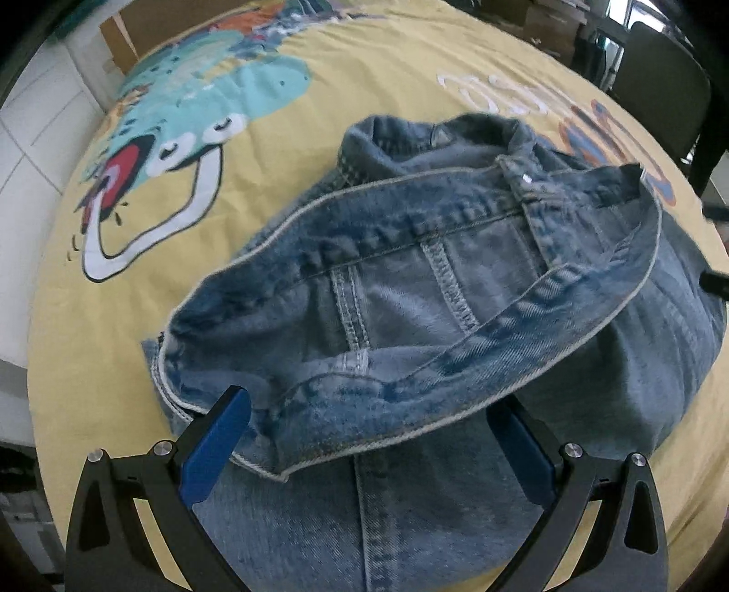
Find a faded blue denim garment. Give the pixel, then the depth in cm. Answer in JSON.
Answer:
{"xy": [455, 282], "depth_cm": 15.0}

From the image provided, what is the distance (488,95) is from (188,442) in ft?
1.367

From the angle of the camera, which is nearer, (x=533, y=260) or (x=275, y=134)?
(x=533, y=260)

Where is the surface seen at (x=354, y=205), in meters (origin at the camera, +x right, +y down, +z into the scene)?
(-0.007, -0.058, 0.152)

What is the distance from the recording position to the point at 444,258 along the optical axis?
0.510ft

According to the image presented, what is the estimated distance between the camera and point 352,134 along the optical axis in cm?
17.7

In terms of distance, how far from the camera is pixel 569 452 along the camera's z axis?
0.188 feet

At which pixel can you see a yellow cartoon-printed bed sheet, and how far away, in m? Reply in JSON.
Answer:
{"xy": [318, 91], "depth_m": 0.269}

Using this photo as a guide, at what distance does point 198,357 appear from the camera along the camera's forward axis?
14.5cm

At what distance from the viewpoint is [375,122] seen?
0.182m

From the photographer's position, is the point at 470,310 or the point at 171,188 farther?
the point at 171,188

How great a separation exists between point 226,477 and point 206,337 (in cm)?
8.6

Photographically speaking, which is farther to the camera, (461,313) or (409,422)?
(461,313)

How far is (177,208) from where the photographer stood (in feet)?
0.704

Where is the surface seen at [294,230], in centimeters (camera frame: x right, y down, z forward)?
(-4.0, -4.2, 14.7)

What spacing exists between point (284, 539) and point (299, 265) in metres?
0.163

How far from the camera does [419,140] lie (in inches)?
7.83

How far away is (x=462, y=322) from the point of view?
0.141 m

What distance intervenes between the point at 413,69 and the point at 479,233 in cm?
31.2
